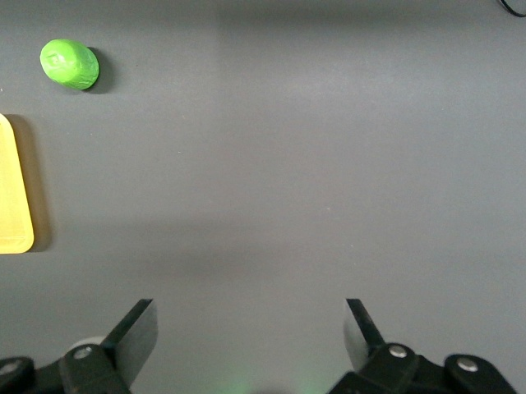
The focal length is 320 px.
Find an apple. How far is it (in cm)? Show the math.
Position in the image: (70, 63)
Opposite edges: (60, 84), (79, 42)
Apparent size = √((79 − 60)² + (84 − 42)²) = 46 px
Actual size ≈ 7.5 cm
Depth = focal length × actual size ÷ apparent size = 320 × 7.5 ÷ 46 = 52.2 cm
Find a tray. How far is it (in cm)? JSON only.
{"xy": [13, 197], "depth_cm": 60.4}
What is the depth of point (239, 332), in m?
0.655
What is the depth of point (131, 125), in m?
0.571
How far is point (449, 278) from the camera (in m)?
0.618
